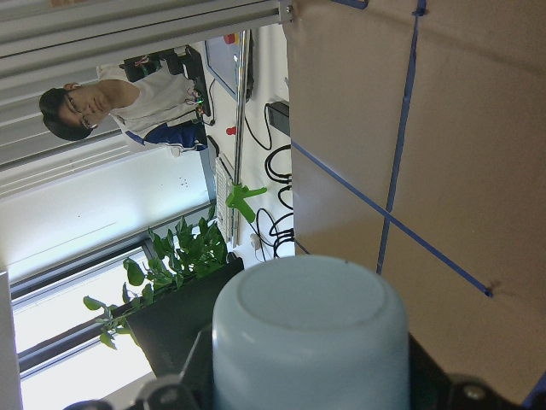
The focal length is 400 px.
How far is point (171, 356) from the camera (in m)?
1.084
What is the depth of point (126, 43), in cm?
44.4
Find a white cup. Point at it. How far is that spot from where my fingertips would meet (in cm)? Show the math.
Where the fingertips would meet: at (303, 348), depth ~ 16.0 cm
White cup: at (310, 329), depth ~ 9.9 cm
Ahead = object depth - fingertip depth = 9.9 - 16.0 = -6.1 cm
Right of the fingertips ~ -0.3 cm
Down from the fingertips ~ -2.7 cm
Straight-line distance = sqrt(ahead**2 + right**2 + down**2) = sqrt((-6.1)**2 + (-0.3)**2 + (-2.7)**2) = 6.7 cm
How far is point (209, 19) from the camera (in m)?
0.476
